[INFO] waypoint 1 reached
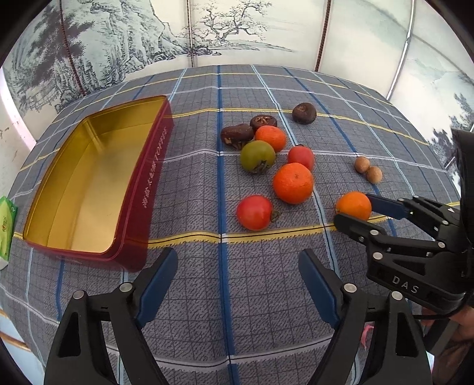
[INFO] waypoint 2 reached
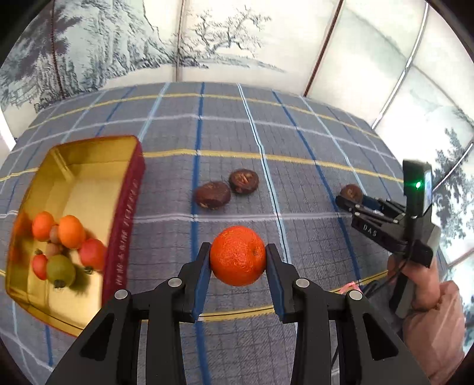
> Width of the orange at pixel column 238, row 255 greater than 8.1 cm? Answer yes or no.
no
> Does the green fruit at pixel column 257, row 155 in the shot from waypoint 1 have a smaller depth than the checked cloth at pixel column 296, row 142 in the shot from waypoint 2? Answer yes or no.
yes
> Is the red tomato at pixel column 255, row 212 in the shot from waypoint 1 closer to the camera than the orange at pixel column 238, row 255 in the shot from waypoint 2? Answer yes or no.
no
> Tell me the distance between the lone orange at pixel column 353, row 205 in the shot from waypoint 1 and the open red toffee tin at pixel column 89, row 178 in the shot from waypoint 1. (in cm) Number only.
33.3
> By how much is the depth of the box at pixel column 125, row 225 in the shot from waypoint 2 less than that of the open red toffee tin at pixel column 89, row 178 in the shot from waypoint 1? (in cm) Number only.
3.9
